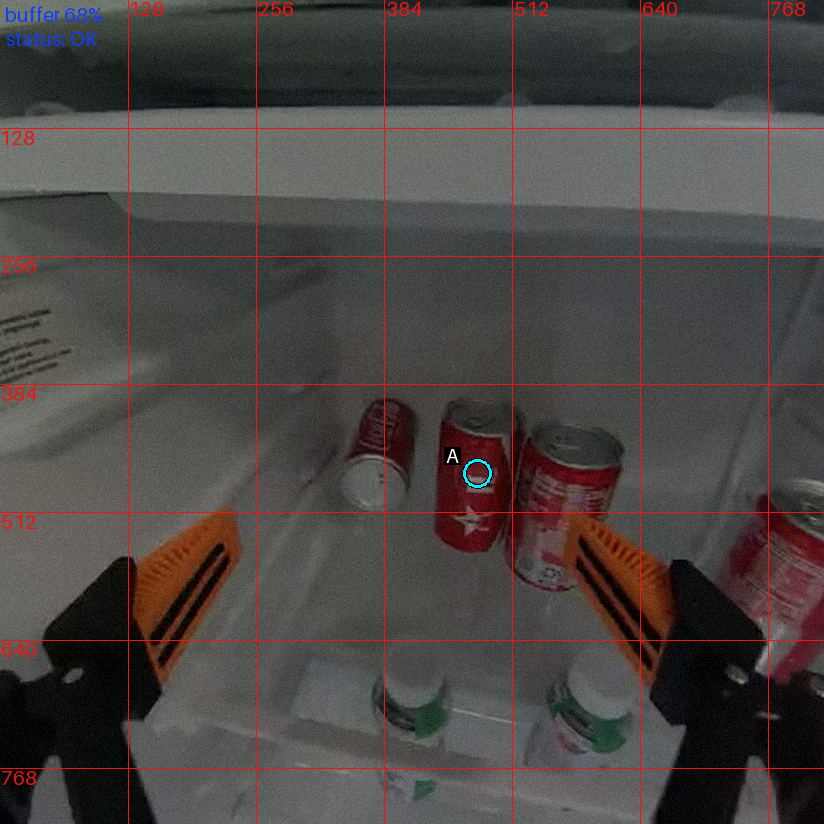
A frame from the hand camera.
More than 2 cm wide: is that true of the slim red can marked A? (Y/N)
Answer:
Y
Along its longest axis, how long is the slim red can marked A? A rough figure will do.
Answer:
11 cm
